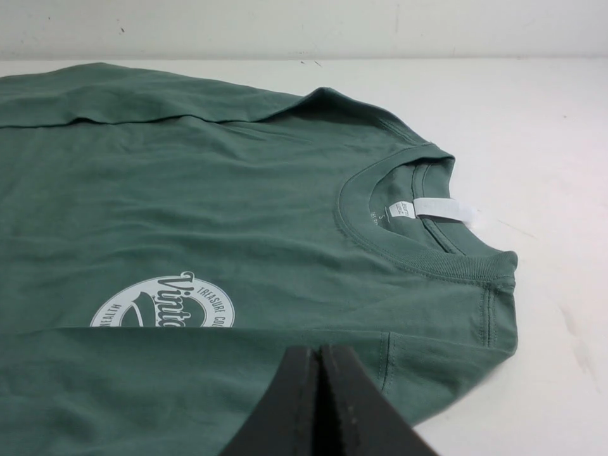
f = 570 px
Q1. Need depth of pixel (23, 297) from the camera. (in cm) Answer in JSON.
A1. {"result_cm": 34.7}

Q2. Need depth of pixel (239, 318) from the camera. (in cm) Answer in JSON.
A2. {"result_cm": 33.4}

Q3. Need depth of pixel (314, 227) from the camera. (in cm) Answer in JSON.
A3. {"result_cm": 41.5}

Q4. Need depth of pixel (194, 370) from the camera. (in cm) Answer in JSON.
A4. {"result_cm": 30.0}

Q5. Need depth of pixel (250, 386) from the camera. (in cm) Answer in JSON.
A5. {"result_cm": 29.0}

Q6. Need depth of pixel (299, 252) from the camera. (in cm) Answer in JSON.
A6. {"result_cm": 38.8}

